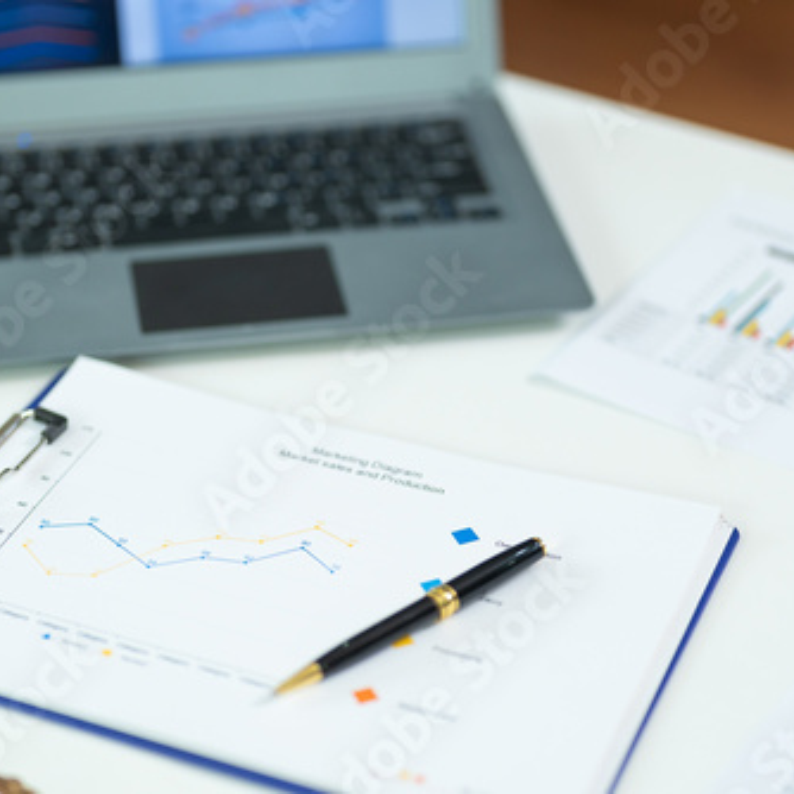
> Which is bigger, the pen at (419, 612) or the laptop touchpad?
The pen.
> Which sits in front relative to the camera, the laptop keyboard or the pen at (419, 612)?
The pen is nearer.
